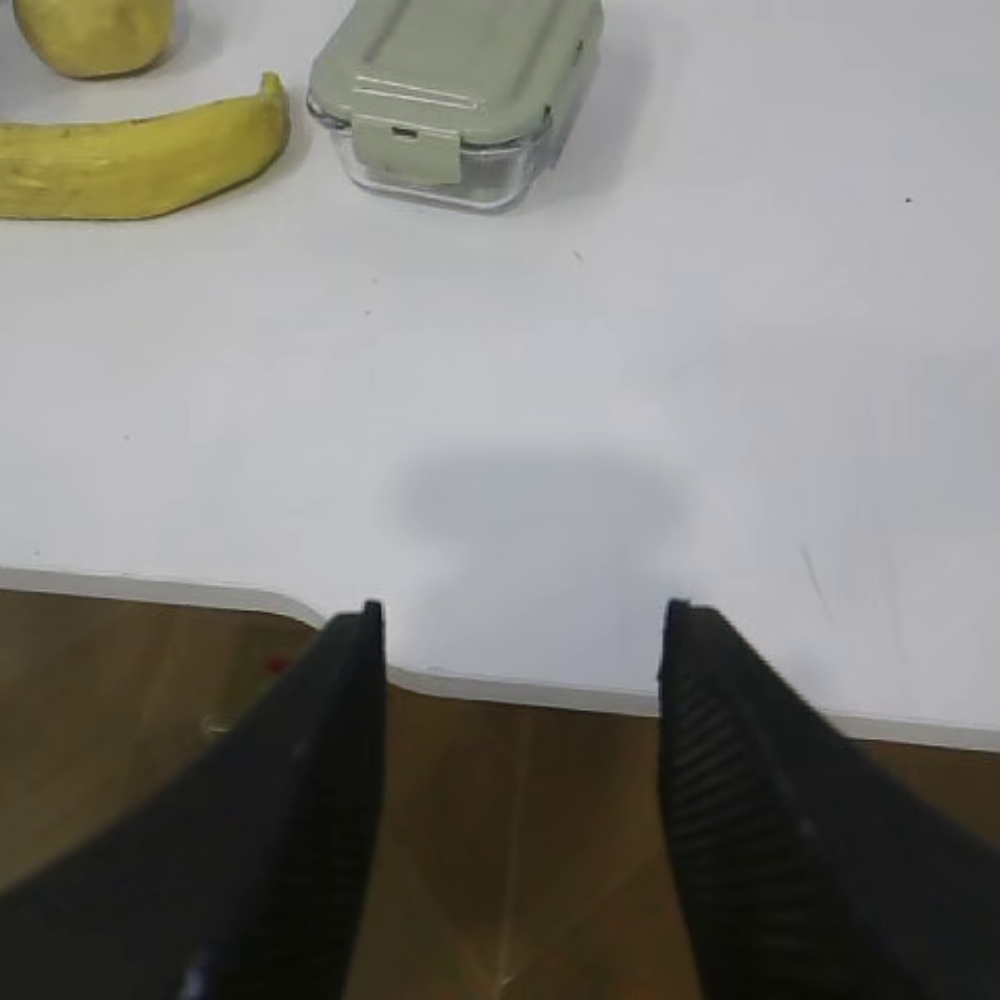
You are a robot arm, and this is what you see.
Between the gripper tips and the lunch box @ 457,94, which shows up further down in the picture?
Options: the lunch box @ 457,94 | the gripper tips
the gripper tips
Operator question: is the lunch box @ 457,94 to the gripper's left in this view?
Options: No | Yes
Yes
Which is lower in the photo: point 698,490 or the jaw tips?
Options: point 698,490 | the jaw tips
the jaw tips
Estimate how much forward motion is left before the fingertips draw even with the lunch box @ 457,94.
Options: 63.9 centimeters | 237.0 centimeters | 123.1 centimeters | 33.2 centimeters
33.2 centimeters
